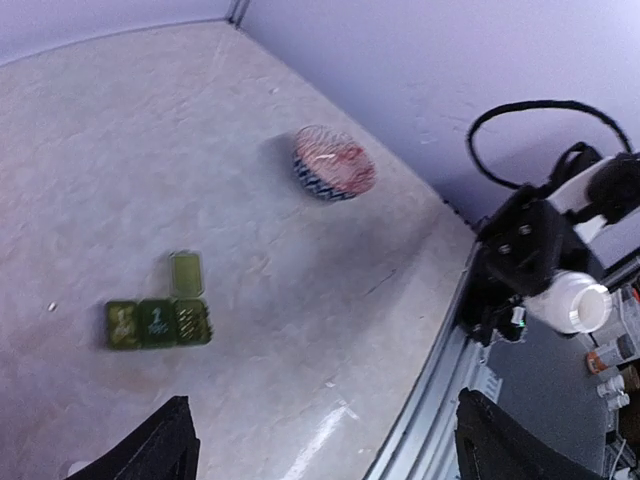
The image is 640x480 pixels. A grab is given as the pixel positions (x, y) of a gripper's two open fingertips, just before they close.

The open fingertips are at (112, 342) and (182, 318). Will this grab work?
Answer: No

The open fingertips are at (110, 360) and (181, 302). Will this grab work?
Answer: No

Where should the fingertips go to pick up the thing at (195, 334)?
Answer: [[160, 262], [172, 355]]

